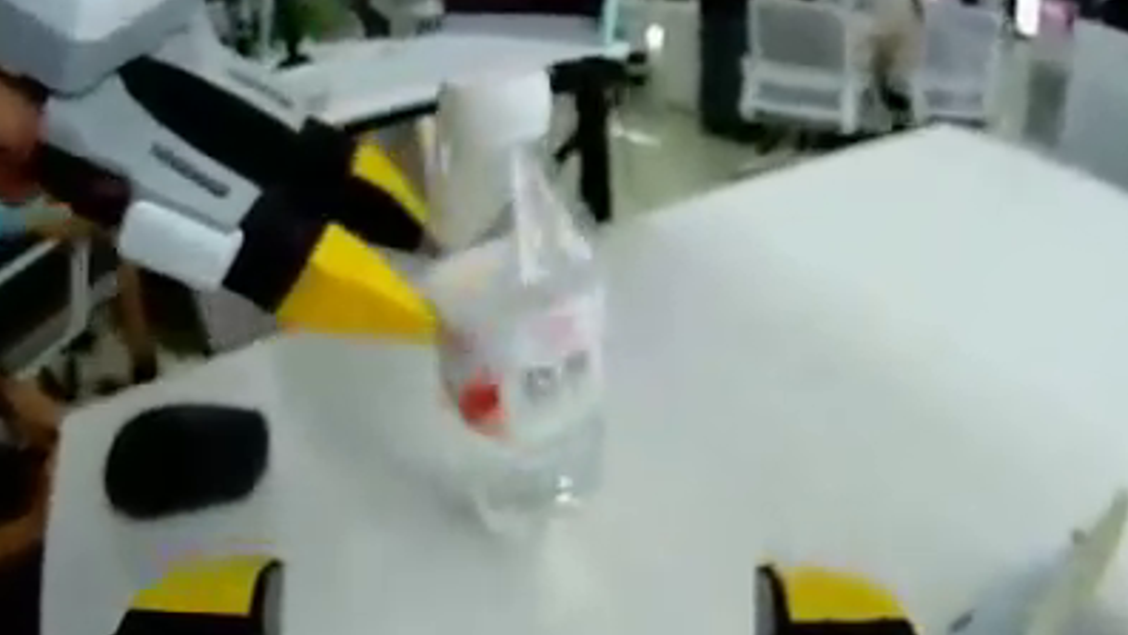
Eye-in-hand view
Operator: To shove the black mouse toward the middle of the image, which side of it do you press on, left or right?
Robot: Left
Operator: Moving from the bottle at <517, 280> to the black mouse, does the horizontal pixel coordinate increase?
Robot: No
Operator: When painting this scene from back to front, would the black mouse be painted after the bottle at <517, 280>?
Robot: No
